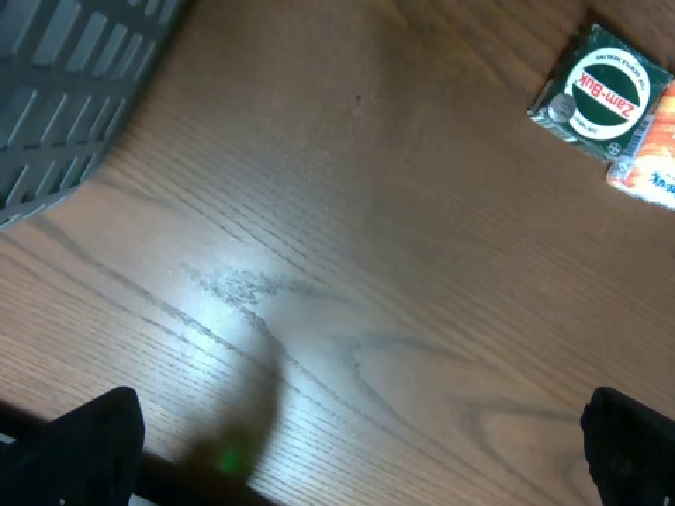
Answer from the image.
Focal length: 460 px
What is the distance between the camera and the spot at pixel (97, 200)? 32.4 cm, roughly.
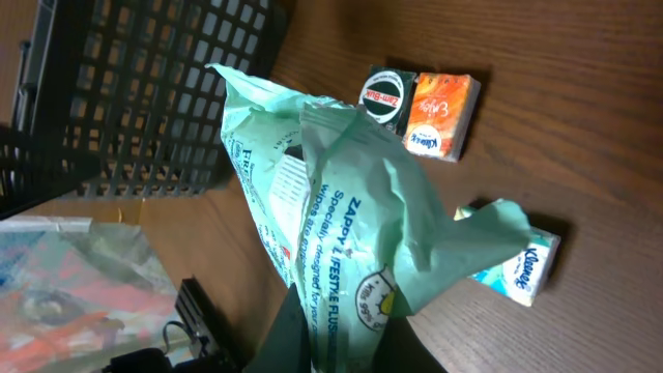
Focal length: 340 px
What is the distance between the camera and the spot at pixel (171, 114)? 44.9 cm, roughly.
